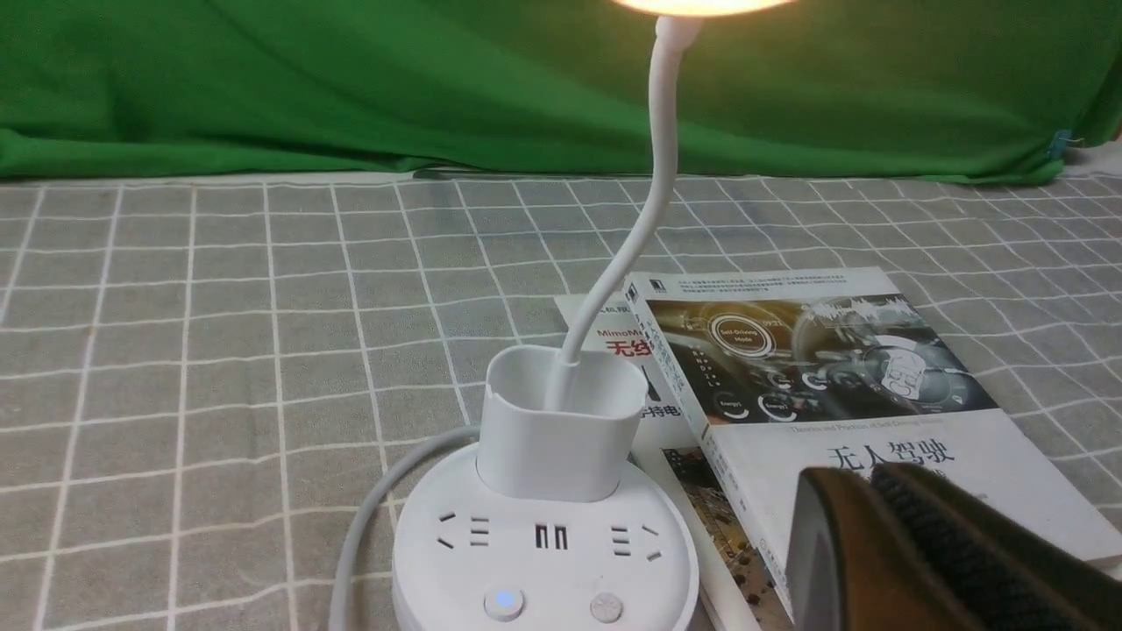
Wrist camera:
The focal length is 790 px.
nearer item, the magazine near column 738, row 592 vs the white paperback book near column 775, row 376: magazine
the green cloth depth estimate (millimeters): 730
